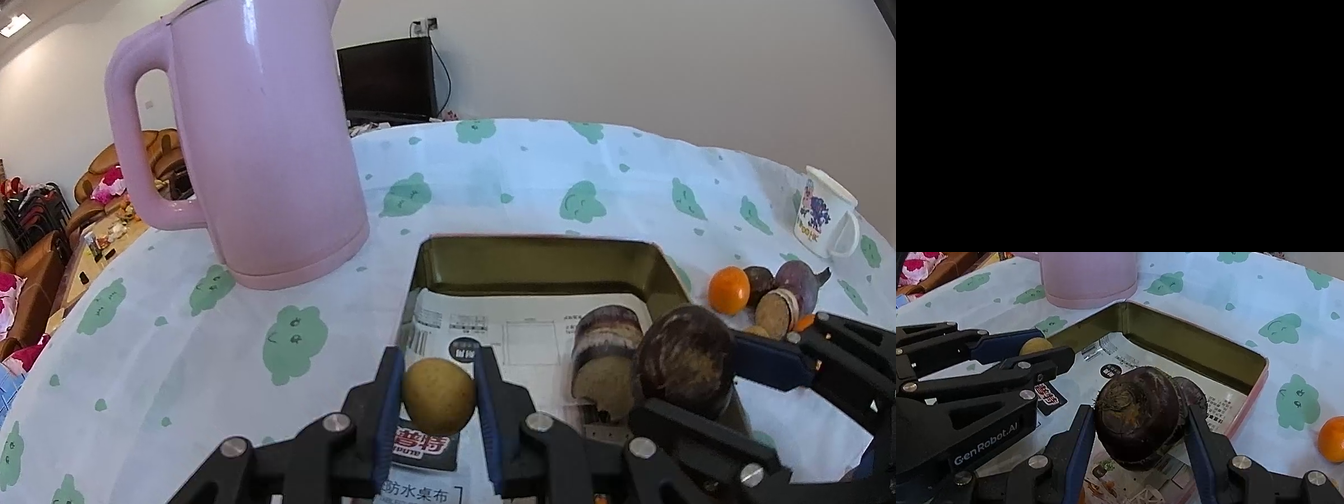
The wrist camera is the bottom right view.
<question>Does a 3 cm opening suffice to grasp the dark purple round fruit @ (1140, 426) across its width? Write 1 for yes and 0 for no.</question>
<answer>0</answer>
<question>Looking at this photo, what's the depth of the dark purple round fruit @ (1140, 426)? Use centimetres. Digits only.</question>
<answer>9.9</answer>
